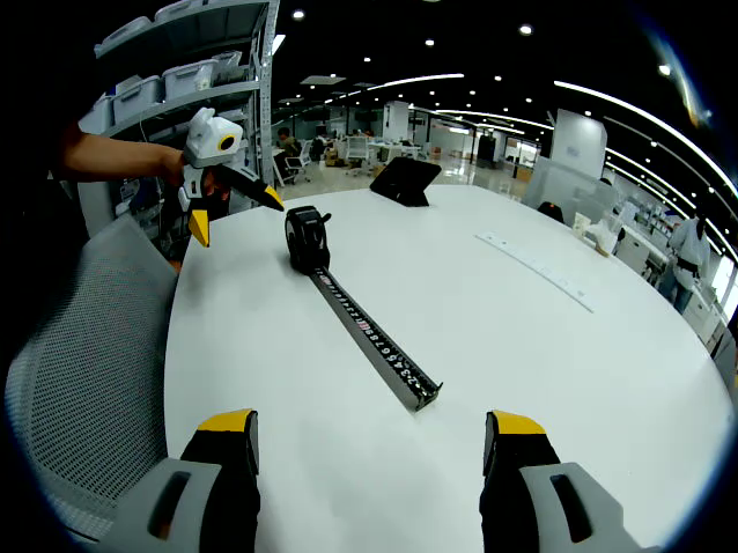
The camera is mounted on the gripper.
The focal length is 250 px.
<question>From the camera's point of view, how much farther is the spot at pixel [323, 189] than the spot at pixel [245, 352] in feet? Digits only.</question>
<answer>10.8</answer>
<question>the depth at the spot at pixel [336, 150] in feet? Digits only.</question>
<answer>15.7</answer>
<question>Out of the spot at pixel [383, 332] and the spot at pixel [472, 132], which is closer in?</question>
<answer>spot at pixel [383, 332]</answer>
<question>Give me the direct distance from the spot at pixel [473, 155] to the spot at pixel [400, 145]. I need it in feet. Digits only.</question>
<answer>5.5</answer>
